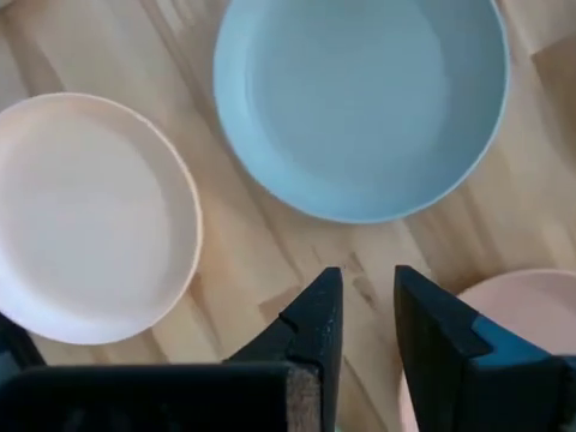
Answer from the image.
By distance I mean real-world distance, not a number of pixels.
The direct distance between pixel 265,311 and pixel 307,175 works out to 11.2cm.
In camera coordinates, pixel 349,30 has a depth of 27.7cm.
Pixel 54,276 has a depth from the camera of 33.1cm.
